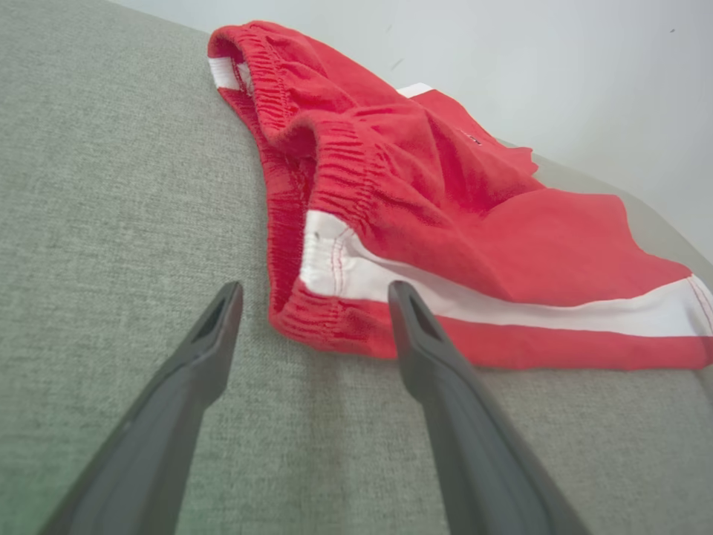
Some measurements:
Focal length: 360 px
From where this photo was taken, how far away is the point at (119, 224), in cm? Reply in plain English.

Its depth is about 12 cm.

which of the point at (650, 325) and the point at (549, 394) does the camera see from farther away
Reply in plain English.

Looks like the point at (650, 325).

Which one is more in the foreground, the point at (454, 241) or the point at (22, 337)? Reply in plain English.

The point at (22, 337) is nearer.

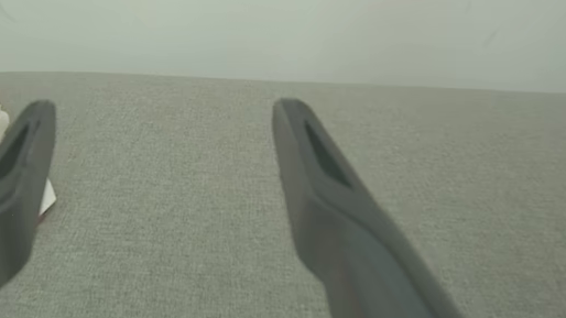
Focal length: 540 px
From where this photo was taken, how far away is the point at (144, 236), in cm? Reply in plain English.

Its depth is about 30 cm.

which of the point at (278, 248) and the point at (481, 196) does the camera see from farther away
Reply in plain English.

Looks like the point at (481, 196).

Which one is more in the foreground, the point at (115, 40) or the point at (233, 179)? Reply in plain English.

The point at (233, 179) is nearer.

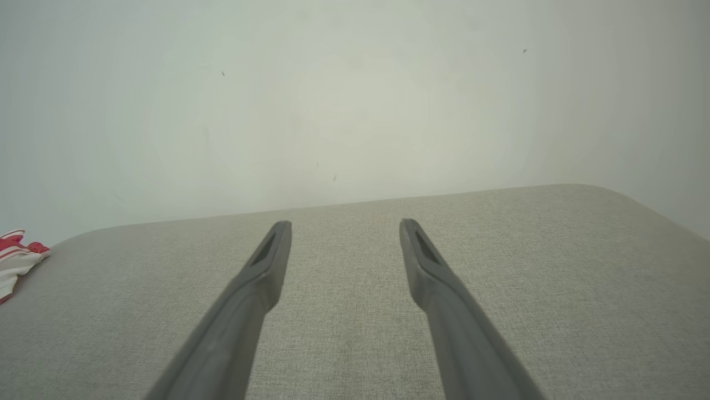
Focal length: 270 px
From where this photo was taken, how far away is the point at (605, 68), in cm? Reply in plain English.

Its depth is about 47 cm.

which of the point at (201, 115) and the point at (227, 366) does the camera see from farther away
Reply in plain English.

Looks like the point at (201, 115).

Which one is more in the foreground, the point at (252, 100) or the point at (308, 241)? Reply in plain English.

The point at (308, 241) is nearer.

